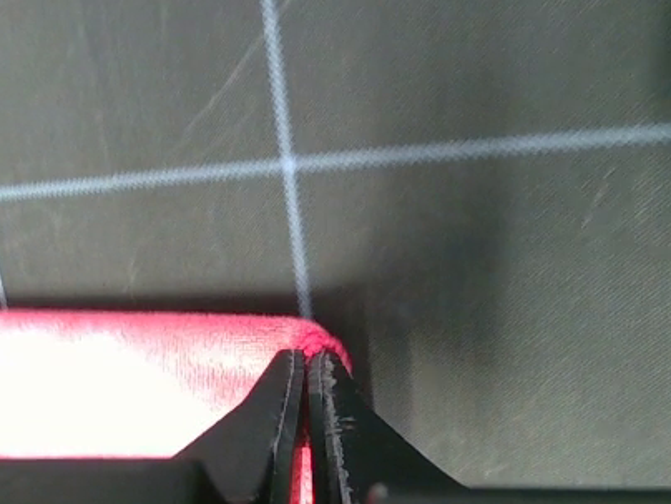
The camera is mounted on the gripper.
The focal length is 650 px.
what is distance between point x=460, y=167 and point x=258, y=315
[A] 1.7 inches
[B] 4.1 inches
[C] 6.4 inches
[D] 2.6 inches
D
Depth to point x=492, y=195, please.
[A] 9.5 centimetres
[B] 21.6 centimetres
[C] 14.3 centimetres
C
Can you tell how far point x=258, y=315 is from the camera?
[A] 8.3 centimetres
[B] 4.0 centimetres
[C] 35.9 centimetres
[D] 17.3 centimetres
D
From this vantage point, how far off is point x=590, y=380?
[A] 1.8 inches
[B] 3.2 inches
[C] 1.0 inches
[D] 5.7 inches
D
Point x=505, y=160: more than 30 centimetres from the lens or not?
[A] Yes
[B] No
B
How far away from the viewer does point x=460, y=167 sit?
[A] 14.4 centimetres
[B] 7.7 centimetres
A
